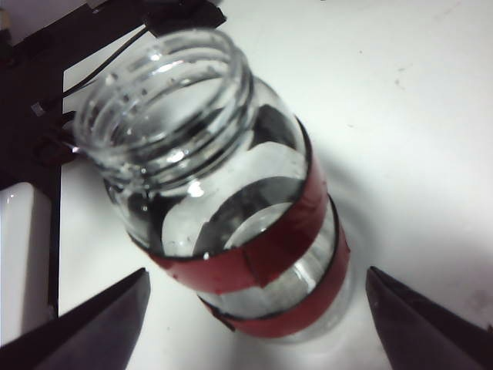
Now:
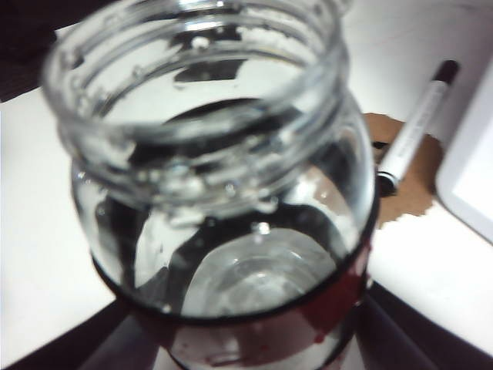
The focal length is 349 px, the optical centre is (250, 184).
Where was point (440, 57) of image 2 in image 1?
out of view
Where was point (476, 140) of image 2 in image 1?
out of view
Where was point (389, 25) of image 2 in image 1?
out of view
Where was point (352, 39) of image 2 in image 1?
out of view
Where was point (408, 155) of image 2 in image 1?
out of view
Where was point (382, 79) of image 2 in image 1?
out of view
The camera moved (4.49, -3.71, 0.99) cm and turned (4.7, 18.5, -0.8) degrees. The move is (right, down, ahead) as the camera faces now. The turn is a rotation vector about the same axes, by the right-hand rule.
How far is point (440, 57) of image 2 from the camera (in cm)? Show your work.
In image 1: out of view, so can't triangulate
Estimated depth ≈ 33.9 cm
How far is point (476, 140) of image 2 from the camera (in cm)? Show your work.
In image 1: out of view, so can't triangulate
Estimated depth ≈ 16.3 cm
